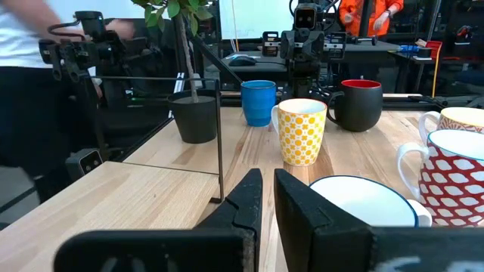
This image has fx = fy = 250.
**Suppose a toy car drives from the handle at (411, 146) straight to the photo's right side. Does it have to cross the middle of the photo?**
No.

**In the camera image, which way should you not move to go from the red-and-white patterned mug at (449, 191) toward the yellow-dotted mug at (298, 116), right or left?**
Right.

**Hit the handle sideways toward the nearest side edge of the frame. Which way is that, left or right?**
Right.

**If the column index for the red-and-white patterned mug at (449, 191) were accidentally copied from the yellow-dotted mug at (298, 116), would it be too large or too small, with columns numbered left to right?**
Too small.

